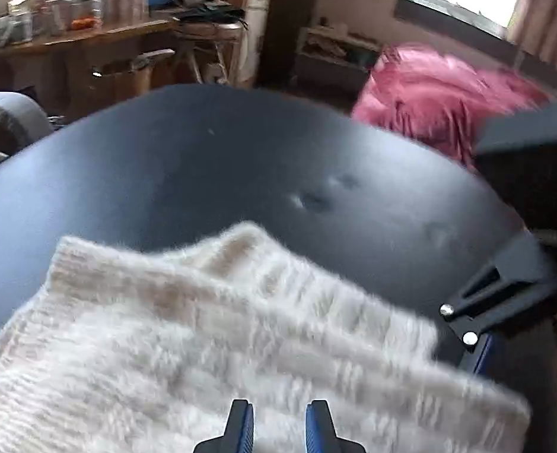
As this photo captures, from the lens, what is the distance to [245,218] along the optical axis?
0.873 feet

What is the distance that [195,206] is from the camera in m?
0.270

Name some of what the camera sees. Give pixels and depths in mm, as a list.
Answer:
- round black table (180, 160): 324 mm

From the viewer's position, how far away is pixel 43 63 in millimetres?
1047

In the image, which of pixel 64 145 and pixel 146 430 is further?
pixel 64 145

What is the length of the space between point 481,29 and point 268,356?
276.5cm

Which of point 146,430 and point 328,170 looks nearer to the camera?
point 146,430

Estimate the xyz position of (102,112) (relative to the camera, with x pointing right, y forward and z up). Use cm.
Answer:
(-21.5, 40.8, 15.4)

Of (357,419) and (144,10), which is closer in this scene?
(357,419)

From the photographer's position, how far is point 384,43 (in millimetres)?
2246

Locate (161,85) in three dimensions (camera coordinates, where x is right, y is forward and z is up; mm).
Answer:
(-439, 1301, 565)

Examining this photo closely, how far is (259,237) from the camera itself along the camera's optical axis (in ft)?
0.724

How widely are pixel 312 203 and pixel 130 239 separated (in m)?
0.142

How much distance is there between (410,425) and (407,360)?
1.15 inches

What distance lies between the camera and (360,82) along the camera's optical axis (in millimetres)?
2327

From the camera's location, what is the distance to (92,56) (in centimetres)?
100.0

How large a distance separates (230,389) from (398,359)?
0.241 ft

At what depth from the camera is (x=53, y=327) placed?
5.82 inches
